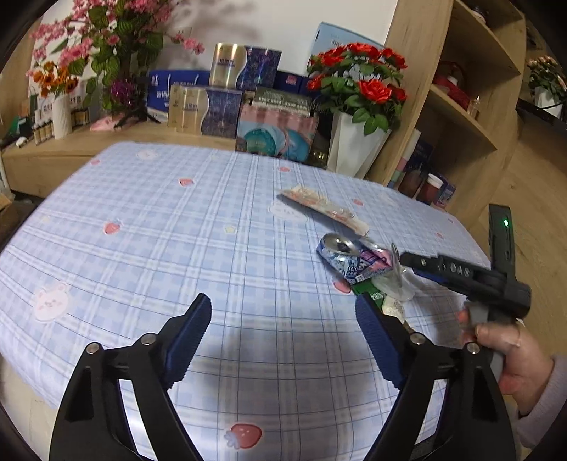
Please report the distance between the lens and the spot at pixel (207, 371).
15.4 centimetres
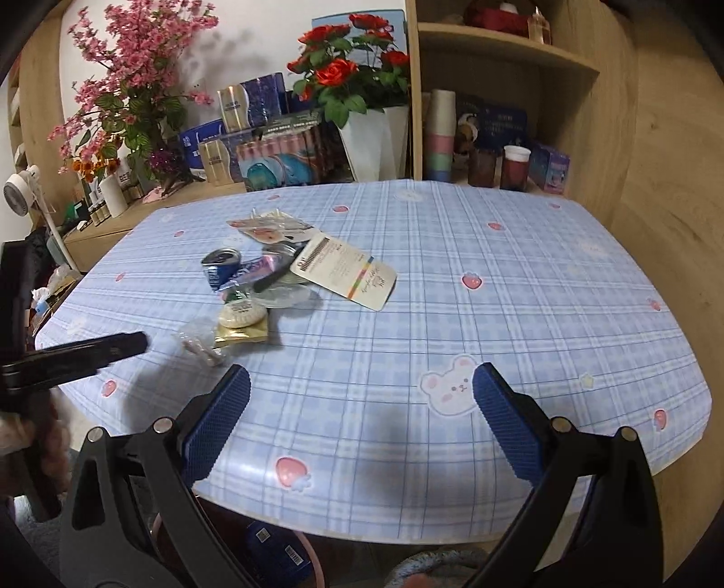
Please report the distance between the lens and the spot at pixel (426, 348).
24.9 centimetres
